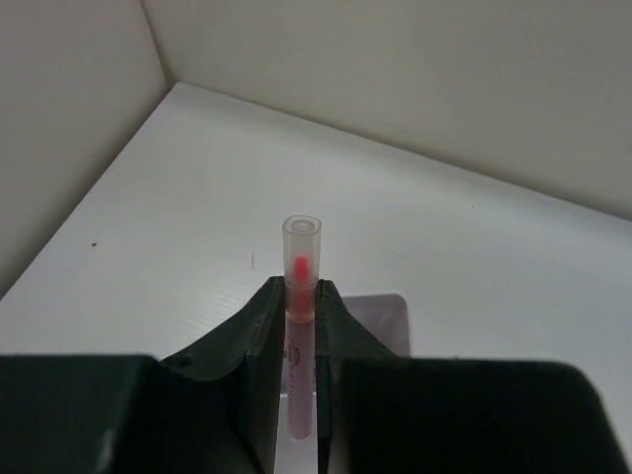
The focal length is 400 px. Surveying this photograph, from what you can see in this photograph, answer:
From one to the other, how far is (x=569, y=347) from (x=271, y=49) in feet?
1.29

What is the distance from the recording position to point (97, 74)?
0.39 metres

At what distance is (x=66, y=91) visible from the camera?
364 mm

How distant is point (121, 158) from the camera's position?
0.44m

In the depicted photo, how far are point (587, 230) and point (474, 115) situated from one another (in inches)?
6.51

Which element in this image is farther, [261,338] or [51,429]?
[261,338]

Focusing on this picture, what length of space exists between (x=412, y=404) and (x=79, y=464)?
0.03 m

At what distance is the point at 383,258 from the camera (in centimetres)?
38.3

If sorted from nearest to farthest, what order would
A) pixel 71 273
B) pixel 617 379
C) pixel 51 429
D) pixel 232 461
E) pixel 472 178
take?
1. pixel 51 429
2. pixel 232 461
3. pixel 617 379
4. pixel 71 273
5. pixel 472 178

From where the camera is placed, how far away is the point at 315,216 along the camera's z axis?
0.41 meters

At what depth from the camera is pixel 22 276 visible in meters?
0.37

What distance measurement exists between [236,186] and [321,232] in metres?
0.10

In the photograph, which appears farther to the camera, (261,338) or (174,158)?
(174,158)

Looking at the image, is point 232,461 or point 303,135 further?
point 303,135

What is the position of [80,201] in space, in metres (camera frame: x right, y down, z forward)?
(-0.253, -0.038, 0.426)

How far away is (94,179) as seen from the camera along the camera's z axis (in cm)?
43.5

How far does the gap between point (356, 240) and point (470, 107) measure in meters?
0.17

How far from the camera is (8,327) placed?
34.1 cm

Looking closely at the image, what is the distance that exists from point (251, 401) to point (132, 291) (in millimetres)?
327

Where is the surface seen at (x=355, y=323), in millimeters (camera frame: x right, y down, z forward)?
(10, 22, 100)

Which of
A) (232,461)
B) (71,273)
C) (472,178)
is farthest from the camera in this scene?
(472,178)

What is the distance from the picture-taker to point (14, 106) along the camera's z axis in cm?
32.2

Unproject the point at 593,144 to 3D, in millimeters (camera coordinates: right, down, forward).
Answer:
(252, -84, 362)
